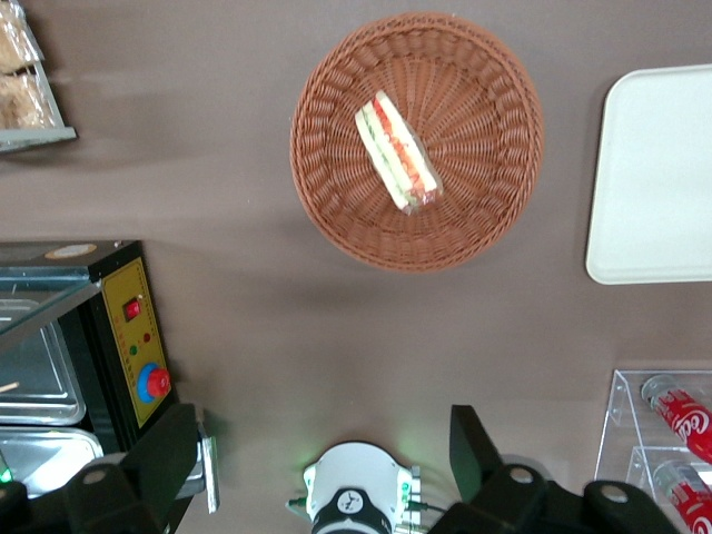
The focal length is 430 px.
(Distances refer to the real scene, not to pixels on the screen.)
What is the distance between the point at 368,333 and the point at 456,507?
1.872 ft

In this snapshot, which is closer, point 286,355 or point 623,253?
point 623,253

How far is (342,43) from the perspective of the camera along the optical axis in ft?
1.529

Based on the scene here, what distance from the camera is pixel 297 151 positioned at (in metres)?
0.513

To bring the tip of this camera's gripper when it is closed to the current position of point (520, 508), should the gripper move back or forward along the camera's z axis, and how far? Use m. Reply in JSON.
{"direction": "back", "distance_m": 0.072}

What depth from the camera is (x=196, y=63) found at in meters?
0.541

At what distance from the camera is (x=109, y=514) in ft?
0.285

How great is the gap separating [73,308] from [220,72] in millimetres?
344

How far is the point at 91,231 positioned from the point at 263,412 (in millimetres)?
388

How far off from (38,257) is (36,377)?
181 millimetres

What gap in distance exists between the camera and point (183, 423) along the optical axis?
137 mm

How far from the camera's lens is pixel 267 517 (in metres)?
0.815

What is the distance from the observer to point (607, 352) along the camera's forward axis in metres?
0.632

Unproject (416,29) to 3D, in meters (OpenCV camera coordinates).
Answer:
(0.061, -0.258, 0.455)

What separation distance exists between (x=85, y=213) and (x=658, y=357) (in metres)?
0.865

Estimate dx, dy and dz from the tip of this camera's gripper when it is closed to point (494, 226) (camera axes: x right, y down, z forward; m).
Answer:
(0.179, -0.110, 0.369)

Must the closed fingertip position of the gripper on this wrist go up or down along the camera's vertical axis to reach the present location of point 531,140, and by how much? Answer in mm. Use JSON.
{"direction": "up", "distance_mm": 201}

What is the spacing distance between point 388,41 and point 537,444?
0.637 meters

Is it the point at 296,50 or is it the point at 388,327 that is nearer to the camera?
the point at 296,50

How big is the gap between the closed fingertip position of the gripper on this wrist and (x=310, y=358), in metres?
0.528

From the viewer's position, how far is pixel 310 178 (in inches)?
21.15

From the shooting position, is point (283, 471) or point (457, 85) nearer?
point (457, 85)

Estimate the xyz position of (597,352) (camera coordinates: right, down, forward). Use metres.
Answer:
(0.352, 0.117, 0.633)

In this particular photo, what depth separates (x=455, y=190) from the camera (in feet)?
1.826

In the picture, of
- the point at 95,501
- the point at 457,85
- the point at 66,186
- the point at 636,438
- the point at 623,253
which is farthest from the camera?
the point at 636,438

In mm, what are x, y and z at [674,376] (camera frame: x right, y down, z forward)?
(464, 153, 630)

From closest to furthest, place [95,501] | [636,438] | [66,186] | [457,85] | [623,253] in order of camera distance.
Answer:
[95,501] → [457,85] → [623,253] → [66,186] → [636,438]
